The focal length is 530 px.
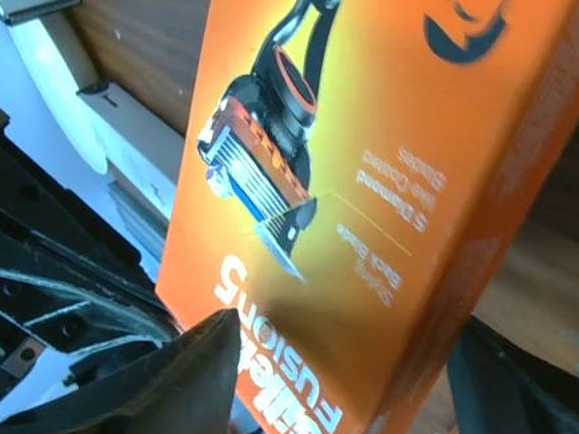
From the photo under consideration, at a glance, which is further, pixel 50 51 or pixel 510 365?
pixel 50 51

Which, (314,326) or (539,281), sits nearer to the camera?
(314,326)

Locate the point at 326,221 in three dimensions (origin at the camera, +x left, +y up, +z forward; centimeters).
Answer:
(-0.9, -0.1, 12.6)

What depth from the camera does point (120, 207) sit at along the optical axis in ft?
2.398

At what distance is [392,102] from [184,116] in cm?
28.3

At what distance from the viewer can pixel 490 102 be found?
0.090 metres

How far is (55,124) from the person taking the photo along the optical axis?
2.178ft

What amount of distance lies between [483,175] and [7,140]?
0.751 feet

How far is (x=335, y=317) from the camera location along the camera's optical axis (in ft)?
0.414

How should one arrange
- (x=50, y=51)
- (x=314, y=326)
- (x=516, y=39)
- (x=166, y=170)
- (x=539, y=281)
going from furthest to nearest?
(x=50, y=51), (x=166, y=170), (x=539, y=281), (x=314, y=326), (x=516, y=39)

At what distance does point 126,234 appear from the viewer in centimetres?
78.1

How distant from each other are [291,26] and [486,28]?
0.176 feet

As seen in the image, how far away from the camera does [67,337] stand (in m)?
0.241

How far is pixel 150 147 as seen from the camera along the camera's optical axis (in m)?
0.381

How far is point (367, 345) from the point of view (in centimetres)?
11.9

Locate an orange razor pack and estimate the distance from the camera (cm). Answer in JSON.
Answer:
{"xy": [362, 166], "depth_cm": 11.5}

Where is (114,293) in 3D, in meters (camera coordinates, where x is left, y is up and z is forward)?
(0.065, -0.028, 0.200)

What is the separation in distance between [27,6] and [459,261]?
1.366 feet
